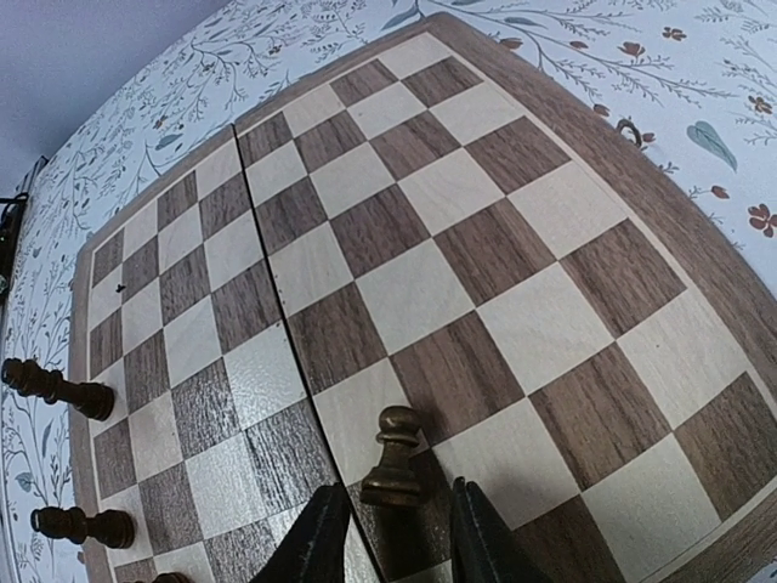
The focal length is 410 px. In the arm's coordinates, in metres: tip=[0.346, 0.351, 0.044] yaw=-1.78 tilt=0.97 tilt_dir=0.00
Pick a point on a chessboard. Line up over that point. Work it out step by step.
Chessboard: pixel (421, 233)
Going straight down, the gripper lands at: (395, 500)
Error right in the image ≈ 0.009 m
Error up in the image ≈ 0.085 m
Image right, in the arm's axes = (cos(yaw), sin(yaw)) = (cos(-1.78), sin(-1.78)) = (-0.208, -0.978)
Image up, in the arm's axes = (-sin(yaw), cos(yaw)) = (0.978, -0.208)
Move = error right × image right + error up × image up = 0.009 × (-0.208, -0.978) + 0.085 × (0.978, -0.208) = (0.081, -0.026) m
Target = tip + move = (0.346, 0.351) + (0.081, -0.026) = (0.427, 0.325) m
Distance to move = √(0.081² + (-0.026)²) = 0.085 m
Lined up already (within 0.02 m)? 0.085 ≥ 0.02, so no
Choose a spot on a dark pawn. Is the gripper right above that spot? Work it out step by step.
Dark pawn: pixel (33, 375)
Going straight down, the gripper lands at: (395, 500)
Error right in the image ≈ -0.141 m
Error up in the image ≈ 0.031 m
Image right, in the arm's axes = (cos(yaw), sin(yaw)) = (cos(-1.78), sin(-1.78)) = (-0.208, -0.978)
Image up, in the arm's axes = (-sin(yaw), cos(yaw)) = (0.978, -0.208)
Move = error right × image right + error up × image up = -0.141 × (-0.208, -0.978) + 0.031 × (0.978, -0.208) = (0.060, 0.131) m
Target = tip + move = (0.346, 0.351) + (0.060, 0.131) = (0.406, 0.482) m
Distance to move = √(0.060² + 0.131²) = 0.144 m
Lined up (within 0.02 m)? 0.144 ≥ 0.02, so no
